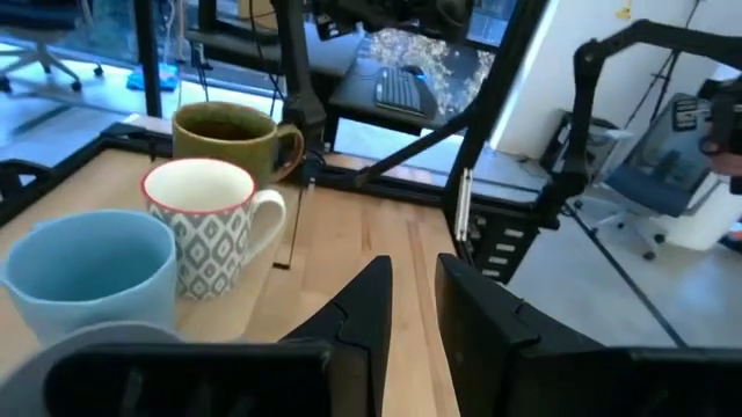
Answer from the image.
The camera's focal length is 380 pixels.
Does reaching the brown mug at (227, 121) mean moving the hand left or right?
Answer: Left, I think.
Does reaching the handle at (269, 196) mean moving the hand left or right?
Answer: Left, I think.
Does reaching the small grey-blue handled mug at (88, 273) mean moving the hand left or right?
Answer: Left, I think.
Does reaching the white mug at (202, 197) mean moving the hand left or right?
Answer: Left, I think.
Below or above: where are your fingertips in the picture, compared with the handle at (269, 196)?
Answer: The fingertips appear below the handle at (269, 196) in the picture.
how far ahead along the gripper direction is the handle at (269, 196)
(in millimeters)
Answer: I'd say 218 mm.
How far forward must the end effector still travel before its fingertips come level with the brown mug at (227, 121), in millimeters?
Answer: Approx. 337 mm.
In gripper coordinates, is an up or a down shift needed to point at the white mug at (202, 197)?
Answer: Shift down.
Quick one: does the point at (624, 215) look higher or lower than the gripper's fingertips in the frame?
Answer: The point at (624, 215) is higher in the frame.
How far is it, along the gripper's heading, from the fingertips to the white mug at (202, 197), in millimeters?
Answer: Roughly 190 mm.
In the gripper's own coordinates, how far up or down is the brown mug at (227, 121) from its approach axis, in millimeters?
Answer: Moving 8 mm up aligns it.
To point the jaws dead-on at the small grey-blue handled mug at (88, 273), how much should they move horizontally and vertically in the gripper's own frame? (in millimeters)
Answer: Shift 219 mm left and 80 mm down.
